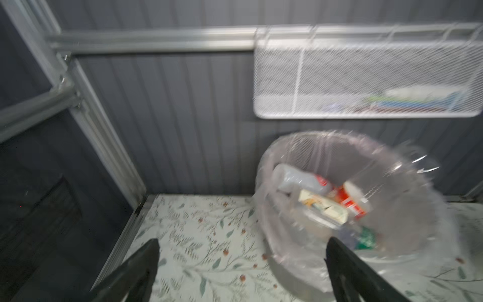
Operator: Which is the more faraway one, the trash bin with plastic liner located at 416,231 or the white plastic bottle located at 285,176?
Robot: white plastic bottle
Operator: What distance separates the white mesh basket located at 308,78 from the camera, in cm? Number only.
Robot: 26.8
